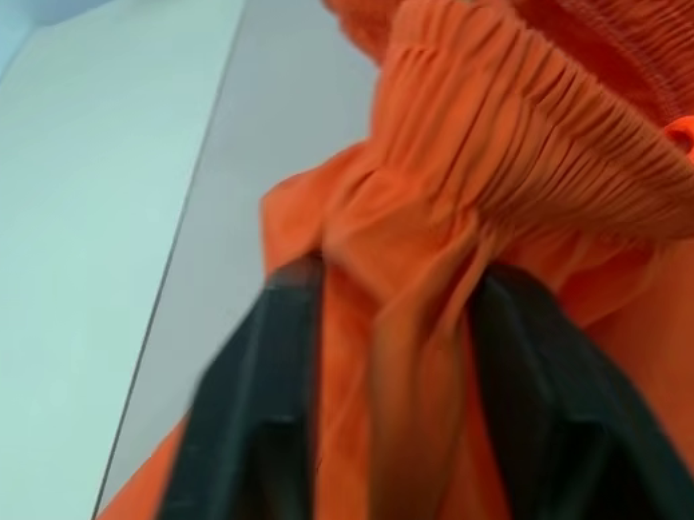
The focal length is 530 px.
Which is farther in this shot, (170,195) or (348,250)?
(170,195)

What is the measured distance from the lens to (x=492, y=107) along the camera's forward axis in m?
0.077

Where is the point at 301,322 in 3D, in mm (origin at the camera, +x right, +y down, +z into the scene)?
(-6, 8, 70)

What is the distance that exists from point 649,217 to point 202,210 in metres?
0.321

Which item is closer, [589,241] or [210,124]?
[589,241]

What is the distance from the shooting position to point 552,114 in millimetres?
77

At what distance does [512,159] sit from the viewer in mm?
79

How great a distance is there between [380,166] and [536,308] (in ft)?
0.106

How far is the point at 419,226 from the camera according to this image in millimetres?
83

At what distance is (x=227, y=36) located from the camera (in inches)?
20.08

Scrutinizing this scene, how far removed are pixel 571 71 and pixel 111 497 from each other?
275 millimetres

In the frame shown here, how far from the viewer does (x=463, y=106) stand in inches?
3.09

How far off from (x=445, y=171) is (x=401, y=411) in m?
0.037

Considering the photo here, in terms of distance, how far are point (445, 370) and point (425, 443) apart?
0.011 m

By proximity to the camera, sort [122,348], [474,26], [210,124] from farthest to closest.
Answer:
1. [210,124]
2. [122,348]
3. [474,26]

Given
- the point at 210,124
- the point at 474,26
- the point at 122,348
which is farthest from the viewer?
the point at 210,124

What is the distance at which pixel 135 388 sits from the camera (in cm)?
29.7

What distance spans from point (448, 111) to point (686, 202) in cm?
4.3

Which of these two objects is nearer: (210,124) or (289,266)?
(289,266)

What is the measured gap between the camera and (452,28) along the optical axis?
0.252 feet

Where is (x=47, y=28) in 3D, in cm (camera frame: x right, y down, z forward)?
(-44.4, -34.4, 76.0)

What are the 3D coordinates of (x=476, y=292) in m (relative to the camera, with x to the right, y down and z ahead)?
(0.020, 0.005, 0.084)

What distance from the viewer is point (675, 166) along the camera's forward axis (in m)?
0.081
